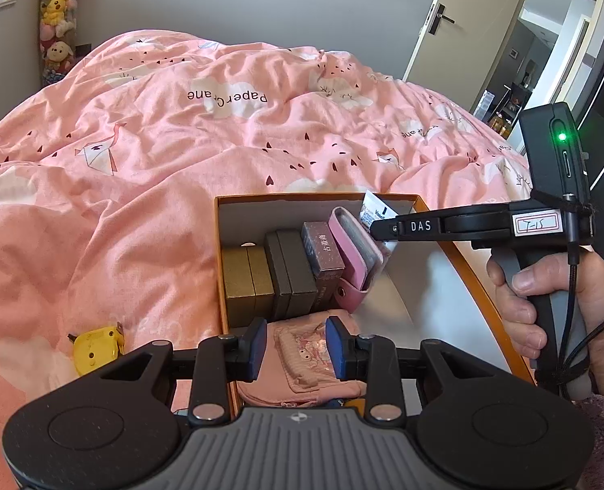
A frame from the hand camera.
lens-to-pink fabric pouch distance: 0.24m.
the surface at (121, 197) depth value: 0.31m.
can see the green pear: False.
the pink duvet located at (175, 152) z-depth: 0.39m.
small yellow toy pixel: (94, 344)
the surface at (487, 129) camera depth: 0.95m.
